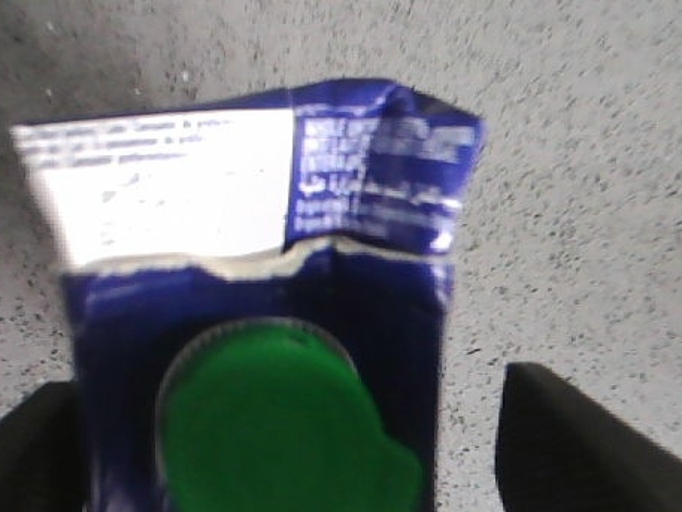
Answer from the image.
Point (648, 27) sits 33.4 centimetres from the camera.
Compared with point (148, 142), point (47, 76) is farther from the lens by 19.9 centimetres.
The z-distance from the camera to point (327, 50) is 31.6 centimetres.
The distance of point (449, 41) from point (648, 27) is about 9.1 centimetres.
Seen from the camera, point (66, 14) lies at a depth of 30.5 centimetres.
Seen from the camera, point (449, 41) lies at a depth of 32.3 centimetres.
